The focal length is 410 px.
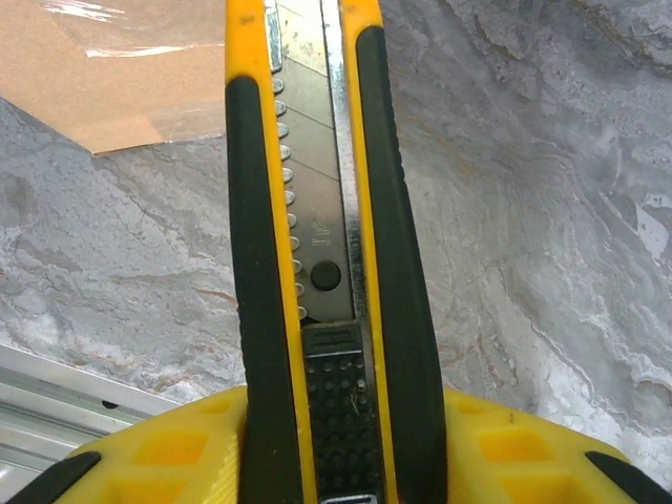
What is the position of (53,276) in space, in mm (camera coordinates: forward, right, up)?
(223, -156, -13)

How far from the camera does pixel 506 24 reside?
0.258 m

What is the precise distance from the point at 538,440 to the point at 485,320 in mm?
193

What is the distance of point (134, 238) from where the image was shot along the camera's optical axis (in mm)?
228

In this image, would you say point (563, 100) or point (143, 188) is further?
point (563, 100)

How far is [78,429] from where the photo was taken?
22.5 cm

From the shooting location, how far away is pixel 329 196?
0.080 meters

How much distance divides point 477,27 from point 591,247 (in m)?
0.158

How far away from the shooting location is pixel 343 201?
8.0cm

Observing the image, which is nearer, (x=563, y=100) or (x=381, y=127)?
(x=381, y=127)

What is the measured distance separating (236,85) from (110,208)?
0.604 ft

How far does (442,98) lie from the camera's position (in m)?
0.252

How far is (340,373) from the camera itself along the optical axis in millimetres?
76

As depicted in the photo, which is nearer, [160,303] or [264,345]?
[264,345]

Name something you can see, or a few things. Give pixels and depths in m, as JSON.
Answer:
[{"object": "yellow-and-black utility knife", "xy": [315, 210], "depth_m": 0.080}]

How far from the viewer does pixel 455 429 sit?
0.253ft

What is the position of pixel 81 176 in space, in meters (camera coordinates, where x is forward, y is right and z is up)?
(0.225, -0.142, 0.042)

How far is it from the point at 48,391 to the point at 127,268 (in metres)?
0.079
